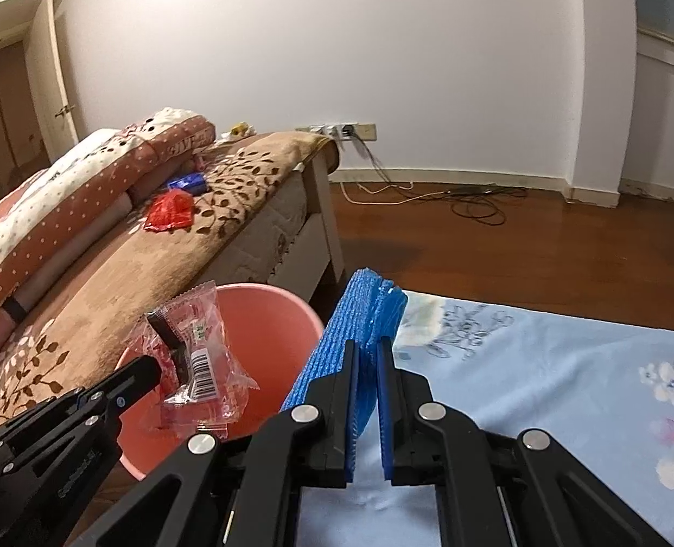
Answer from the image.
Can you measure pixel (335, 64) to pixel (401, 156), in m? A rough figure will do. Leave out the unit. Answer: 0.6
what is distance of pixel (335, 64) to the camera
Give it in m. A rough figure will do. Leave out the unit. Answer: 1.4
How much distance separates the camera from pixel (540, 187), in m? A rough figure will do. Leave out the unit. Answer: 1.4
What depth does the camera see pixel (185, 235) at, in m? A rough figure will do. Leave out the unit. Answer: 0.5
